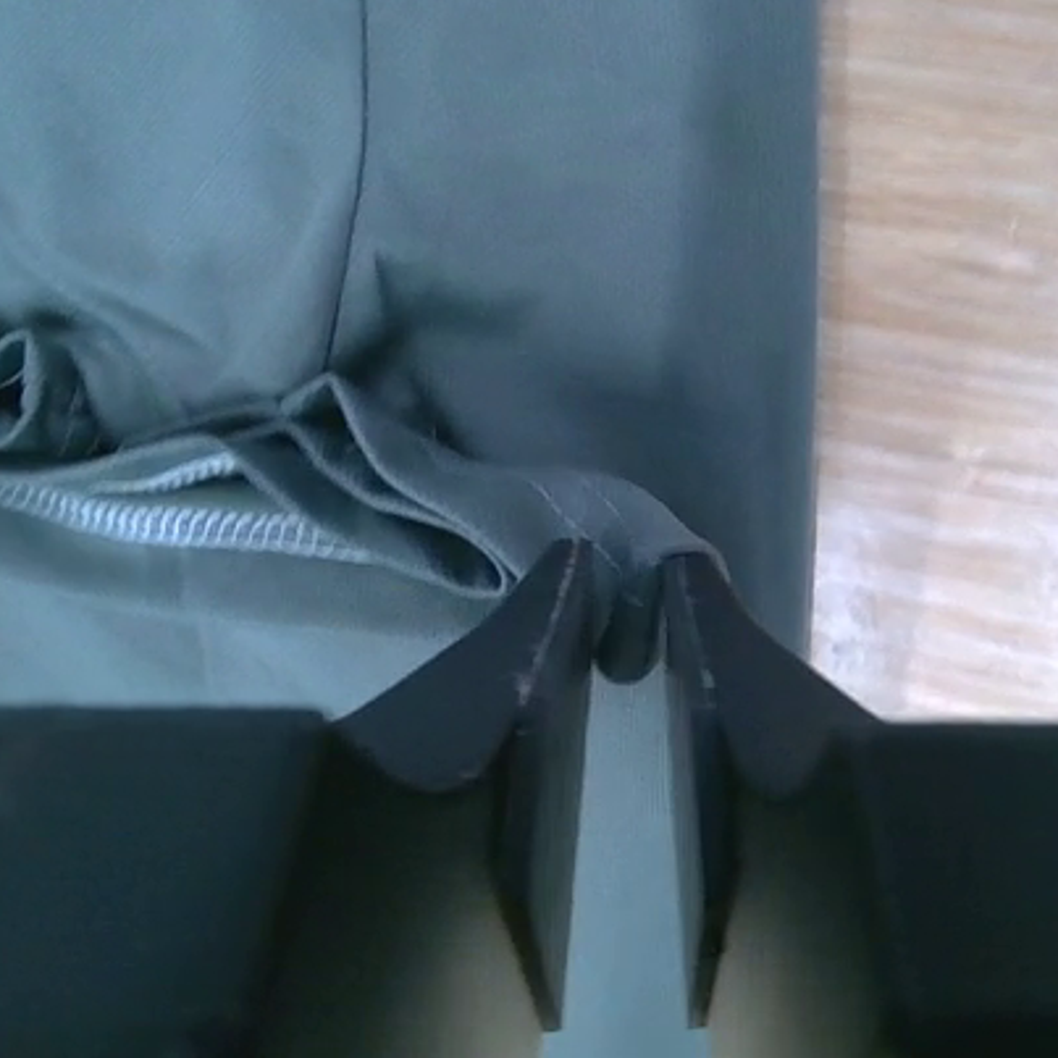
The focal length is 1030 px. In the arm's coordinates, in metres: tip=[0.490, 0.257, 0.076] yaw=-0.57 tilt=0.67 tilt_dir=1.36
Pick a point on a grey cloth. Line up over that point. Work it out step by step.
Grey cloth: pixel (326, 177)
Going straight down, the gripper lands at: (690, 478)
Error right in the image ≈ -0.067 m
Error up in the image ≈ 0.054 m
Image right, in the arm's axes = (cos(yaw), sin(yaw)) = (cos(-0.57), sin(-0.57)) = (0.842, -0.540)
Image up, in the arm's axes = (-sin(yaw), cos(yaw)) = (0.540, 0.842)
Move = error right · image right + error up · image up = -0.067 · (0.842, -0.540) + 0.054 · (0.540, 0.842) = (-0.027, 0.082) m
New position = tip + move = (0.490, 0.257) + (-0.027, 0.082) = (0.463, 0.339) m
Length of the move = √((-0.027)² + 0.082²) = 0.086 m
Lined up before the move (within 0.02 m)? 0.086 ≥ 0.02, so no
